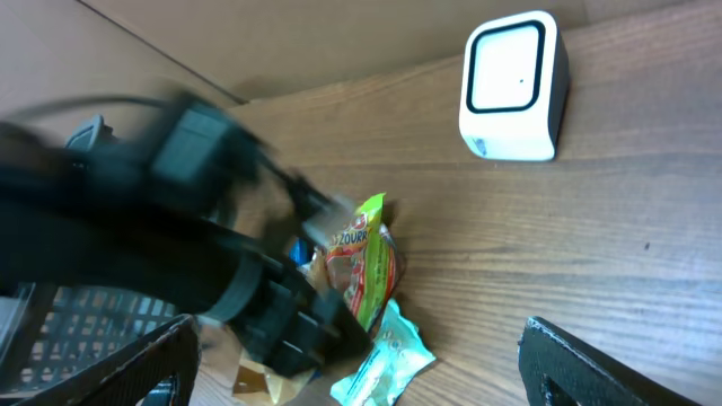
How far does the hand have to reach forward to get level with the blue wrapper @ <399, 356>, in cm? Roughly 20.3 centimeters.
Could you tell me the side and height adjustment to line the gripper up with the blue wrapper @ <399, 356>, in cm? You'd go 4.2 centimeters right and 23.0 centimeters down.
